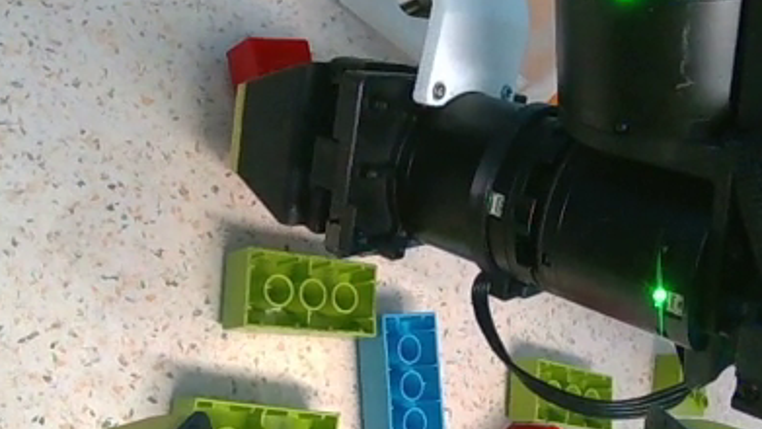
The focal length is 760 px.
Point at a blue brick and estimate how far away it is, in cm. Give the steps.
Location: (400, 361)
Edge pixels: (361, 391), (439, 385)
Span in the image = √((439 − 361)² + (391 − 385)²) = 78 px
Actual span ≈ 3.7 cm
Distance from the camera = focal length × actual span / span in the image = 760 × 3.7 / 78 = 36.1 cm
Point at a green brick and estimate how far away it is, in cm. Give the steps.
Location: (287, 293)
Edge pixels: (222, 287), (374, 296)
Span in the image = √((374 − 222)² + (296 − 287)²) = 152 px
Actual span ≈ 6.7 cm
Distance from the camera = focal length × actual span / span in the image = 760 × 6.7 / 152 = 33.5 cm
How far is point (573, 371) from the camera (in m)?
0.410
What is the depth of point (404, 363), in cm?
34.4
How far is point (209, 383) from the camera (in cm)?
30.0
